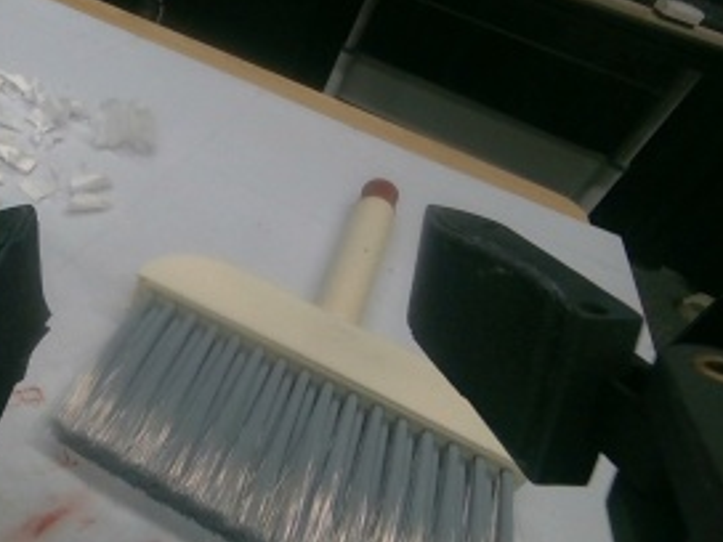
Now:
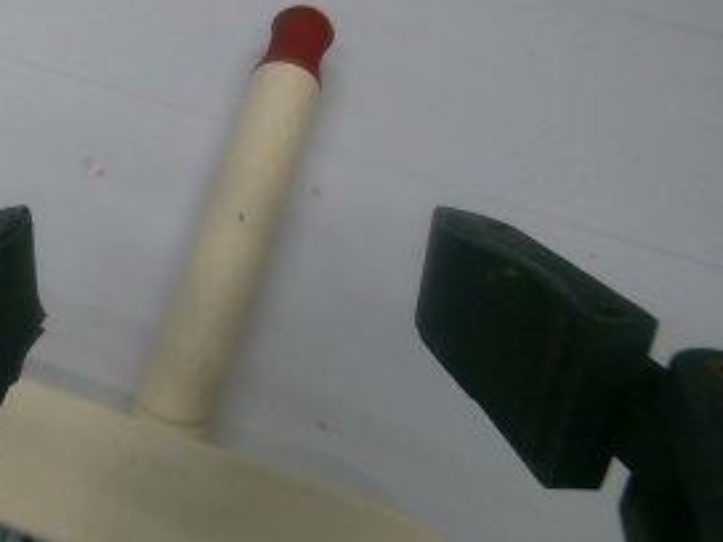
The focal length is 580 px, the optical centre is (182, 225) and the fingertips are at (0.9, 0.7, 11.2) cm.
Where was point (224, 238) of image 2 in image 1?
[354, 262]
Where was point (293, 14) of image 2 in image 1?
[378, 181]
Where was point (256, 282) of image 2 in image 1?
[370, 289]
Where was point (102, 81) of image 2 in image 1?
[263, 190]
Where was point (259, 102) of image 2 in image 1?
[366, 210]
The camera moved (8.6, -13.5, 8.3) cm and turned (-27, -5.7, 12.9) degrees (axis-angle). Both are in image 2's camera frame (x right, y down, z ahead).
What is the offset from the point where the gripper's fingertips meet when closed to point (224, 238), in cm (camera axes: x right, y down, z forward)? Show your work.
In image 1: (354, 262)
Lens distortion: small
With the camera's turn undone = (354, 262) rotated by (27, 5.7, -12.9) degrees = (412, -82)
Parallax in y = -82 - 238 = -320 px
Pixels from centre = -82 - 225 = -307 px
Depth = (focal length × move down - pixels from centre × move ahead) / parallax = (580 × (-13.5) - (-307) × 8.3) / (-320) = (-7830 - (-2548.1)) / (-320) = -5281.9 / (-320) = 16.5 cm
Right of the camera = (x - centre x) × depth / focal length = (224 - 182) × 16.5 / 580 = 1.2 cm
Down from the camera = (y - centre y) × depth / focal length = (238 - 225) × 16.5 / 580 = 0.4 cm
From the fingertips = (right, down, depth) - fingertips = (1.2, 0.4, 16.5) - (0.9, 0.7, 11.2) = (0.3, -0.3, 5.3) cm
If I closed now, would that point be between the fingertips? no
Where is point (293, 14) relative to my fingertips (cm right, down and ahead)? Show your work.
In image 1: (378, 181)
Lens distortion: small
With the camera's turn undone = (378, 181) rotated by (27, 5.7, -12.9) degrees = (437, -201)
Parallax in y = -201 - 14 = -215 px
Pixels from centre = -201 - 225 = -426 px
Depth = (focal length × move down - pixels from centre × move ahead) / parallax = (580 × (-13.5) - (-426) × 8.3) / (-215) = (-7830 - (-3535.8)) / (-215) = -4294.2 / (-215) = 20.0 cm
Right of the camera = (x - centre x) × depth / focal length = (293 - 182) × 20.0 / 580 = 3.8 cm
Down from the camera = (y - centre y) × depth / focal length = (14 - 225) × 20.0 / 580 = -7.3 cm
From the fingertips = (right, down, depth) - fingertips = (3.8, -7.3, 20.0) - (0.9, 0.7, 11.2) = (2.9, -8.0, 8.8) cm
If I closed now, would that point be between the fingertips? no
